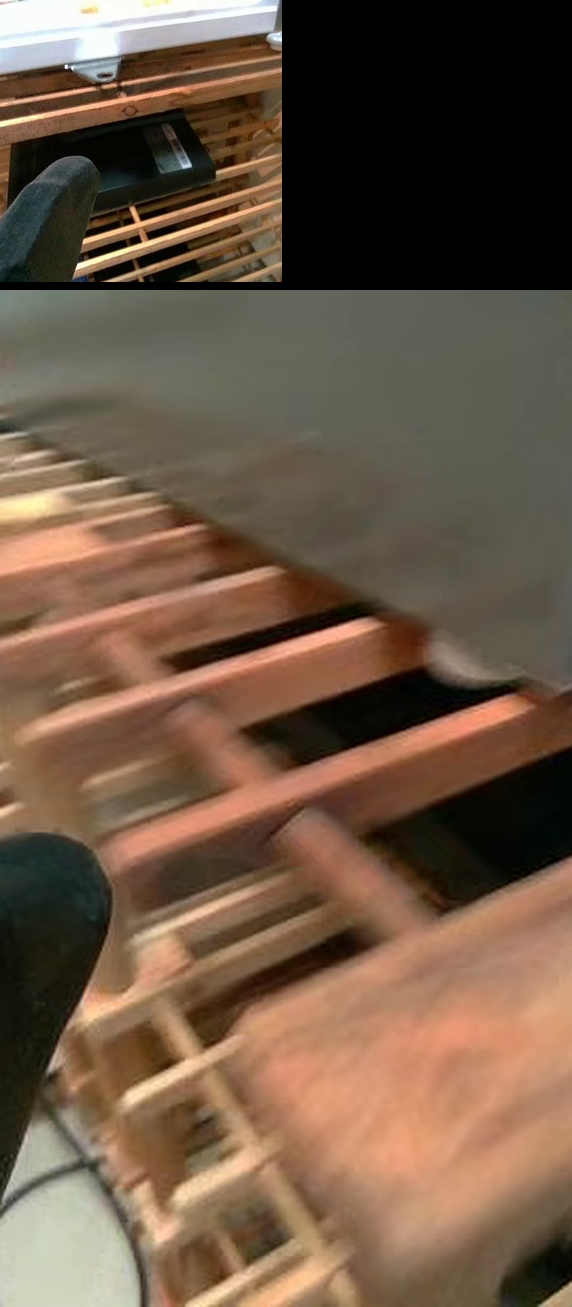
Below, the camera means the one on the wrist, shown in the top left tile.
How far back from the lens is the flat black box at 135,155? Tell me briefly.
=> It's 415 millimeters away.
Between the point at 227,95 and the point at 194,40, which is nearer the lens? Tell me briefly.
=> That would be the point at 227,95.
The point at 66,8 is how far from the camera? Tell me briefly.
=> I'd say 256 millimeters.
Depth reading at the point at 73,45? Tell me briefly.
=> The depth is 259 millimeters.
